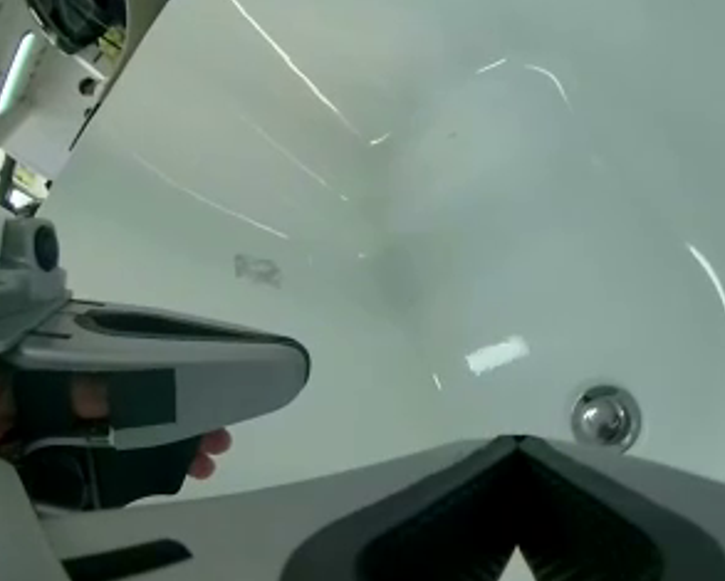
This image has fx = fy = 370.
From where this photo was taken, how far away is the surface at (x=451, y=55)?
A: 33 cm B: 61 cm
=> B
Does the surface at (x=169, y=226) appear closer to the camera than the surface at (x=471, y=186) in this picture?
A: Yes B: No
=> A
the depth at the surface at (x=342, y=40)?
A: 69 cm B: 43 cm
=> A
